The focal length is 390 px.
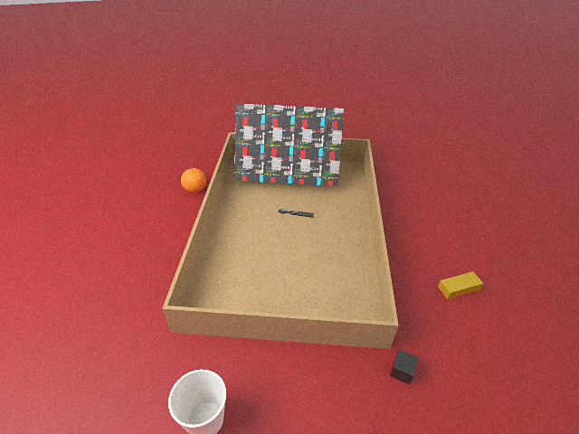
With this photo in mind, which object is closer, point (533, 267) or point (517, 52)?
point (533, 267)

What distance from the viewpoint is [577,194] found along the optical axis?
1033 mm

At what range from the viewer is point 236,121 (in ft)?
3.193

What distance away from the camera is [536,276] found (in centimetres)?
82.1

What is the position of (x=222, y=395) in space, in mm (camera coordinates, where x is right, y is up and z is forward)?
(-100, -265, 571)

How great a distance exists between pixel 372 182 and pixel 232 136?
422 millimetres

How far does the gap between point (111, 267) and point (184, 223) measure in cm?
18.7

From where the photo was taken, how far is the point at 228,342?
0.697 m

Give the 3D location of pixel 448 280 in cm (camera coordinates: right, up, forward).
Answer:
(32.2, -12.9, 78.2)

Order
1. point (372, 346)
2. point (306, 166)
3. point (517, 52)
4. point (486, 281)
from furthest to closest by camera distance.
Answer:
point (517, 52), point (306, 166), point (486, 281), point (372, 346)

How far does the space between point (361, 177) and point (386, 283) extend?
1.388ft

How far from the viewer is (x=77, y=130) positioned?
1.246m

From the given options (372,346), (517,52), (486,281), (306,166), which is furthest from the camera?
(517,52)

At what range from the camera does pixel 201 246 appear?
2.815 ft

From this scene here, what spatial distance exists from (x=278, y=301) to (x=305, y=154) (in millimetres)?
401

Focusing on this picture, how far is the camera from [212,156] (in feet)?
3.753

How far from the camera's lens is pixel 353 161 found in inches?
44.52

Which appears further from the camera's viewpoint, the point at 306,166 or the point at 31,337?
the point at 306,166

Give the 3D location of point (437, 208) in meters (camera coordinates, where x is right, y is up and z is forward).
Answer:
(0.377, 0.022, 0.983)

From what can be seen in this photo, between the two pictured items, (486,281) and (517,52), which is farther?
(517,52)

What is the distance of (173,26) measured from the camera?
207.6cm

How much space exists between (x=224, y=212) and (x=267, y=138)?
217mm

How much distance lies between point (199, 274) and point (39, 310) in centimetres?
30.5
